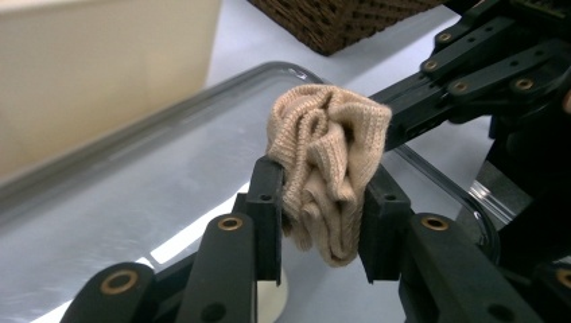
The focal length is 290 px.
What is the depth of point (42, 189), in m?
0.130
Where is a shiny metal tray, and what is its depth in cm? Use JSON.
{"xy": [101, 222], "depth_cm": 13.0}
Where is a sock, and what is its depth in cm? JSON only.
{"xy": [326, 167], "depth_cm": 8.4}
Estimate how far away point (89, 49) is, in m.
0.112
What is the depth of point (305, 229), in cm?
9.3
